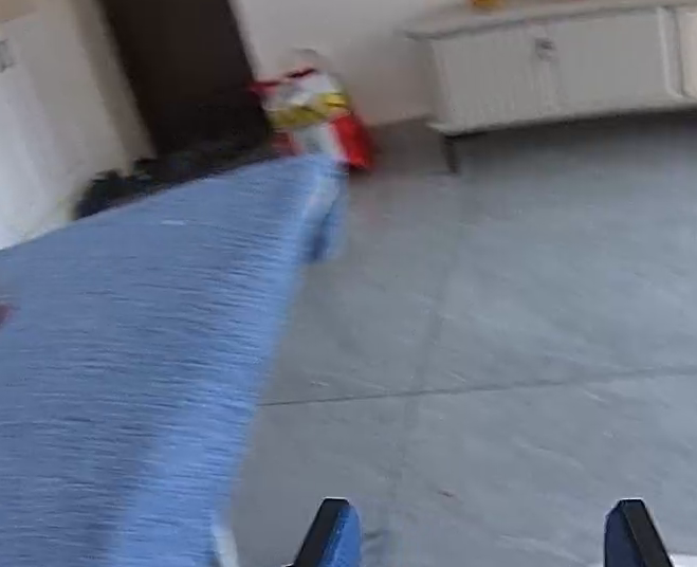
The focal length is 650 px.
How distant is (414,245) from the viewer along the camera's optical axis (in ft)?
4.635

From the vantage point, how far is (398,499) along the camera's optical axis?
812mm

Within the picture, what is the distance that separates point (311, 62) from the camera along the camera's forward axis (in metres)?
1.978

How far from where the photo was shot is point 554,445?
2.640 ft

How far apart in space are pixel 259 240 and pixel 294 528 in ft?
1.669

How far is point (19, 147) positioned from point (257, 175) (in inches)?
92.25

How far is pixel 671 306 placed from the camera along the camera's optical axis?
0.966 m

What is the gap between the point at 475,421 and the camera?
89.5cm

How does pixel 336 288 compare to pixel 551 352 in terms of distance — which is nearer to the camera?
pixel 551 352

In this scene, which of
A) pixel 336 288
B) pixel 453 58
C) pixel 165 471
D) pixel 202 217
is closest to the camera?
pixel 165 471

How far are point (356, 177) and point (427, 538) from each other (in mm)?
1307

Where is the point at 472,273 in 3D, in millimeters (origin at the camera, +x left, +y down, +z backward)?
(-237, -20, -1243)

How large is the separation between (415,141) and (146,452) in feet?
5.795

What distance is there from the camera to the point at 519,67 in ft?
4.952

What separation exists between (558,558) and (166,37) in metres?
2.742

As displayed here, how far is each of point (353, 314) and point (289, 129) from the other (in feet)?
2.712

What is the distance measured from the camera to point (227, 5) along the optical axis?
256.9cm

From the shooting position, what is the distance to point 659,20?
133.7 cm

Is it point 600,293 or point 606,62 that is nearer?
point 600,293

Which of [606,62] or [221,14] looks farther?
[221,14]

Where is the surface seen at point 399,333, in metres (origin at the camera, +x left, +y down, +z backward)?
(-0.089, 0.088, -1.142)

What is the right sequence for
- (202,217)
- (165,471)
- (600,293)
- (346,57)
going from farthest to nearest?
(346,57), (600,293), (202,217), (165,471)

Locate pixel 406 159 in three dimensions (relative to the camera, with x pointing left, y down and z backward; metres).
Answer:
(-0.162, -0.363, -1.885)
